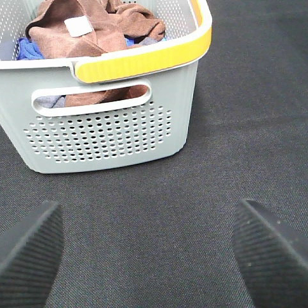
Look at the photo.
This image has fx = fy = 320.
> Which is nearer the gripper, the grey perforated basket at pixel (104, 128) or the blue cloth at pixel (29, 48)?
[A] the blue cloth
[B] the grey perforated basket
B
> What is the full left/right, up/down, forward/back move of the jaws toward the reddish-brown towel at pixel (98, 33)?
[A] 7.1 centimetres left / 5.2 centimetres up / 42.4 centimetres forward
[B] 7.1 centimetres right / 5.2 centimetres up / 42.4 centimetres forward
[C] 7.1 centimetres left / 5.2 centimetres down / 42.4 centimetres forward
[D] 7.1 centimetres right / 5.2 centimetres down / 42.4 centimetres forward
A
